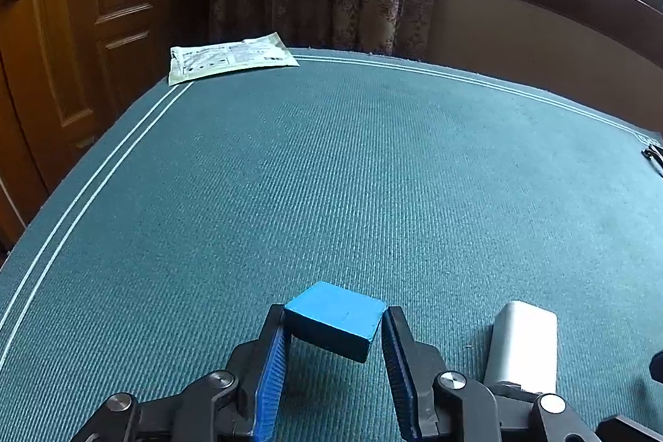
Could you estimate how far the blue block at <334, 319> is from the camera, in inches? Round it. It's about 4in away.
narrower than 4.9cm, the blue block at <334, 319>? Yes
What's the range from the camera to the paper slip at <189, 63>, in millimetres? Maybe 341mm.
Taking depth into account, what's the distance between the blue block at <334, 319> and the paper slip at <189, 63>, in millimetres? Looks like 362mm.
